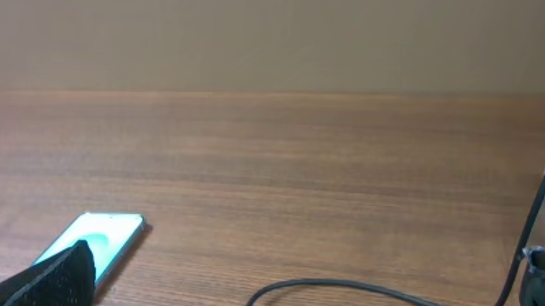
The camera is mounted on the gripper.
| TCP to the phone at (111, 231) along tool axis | 23.3 cm. |
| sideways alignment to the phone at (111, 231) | 17.4 cm left. |
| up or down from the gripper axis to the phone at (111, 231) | Down. |
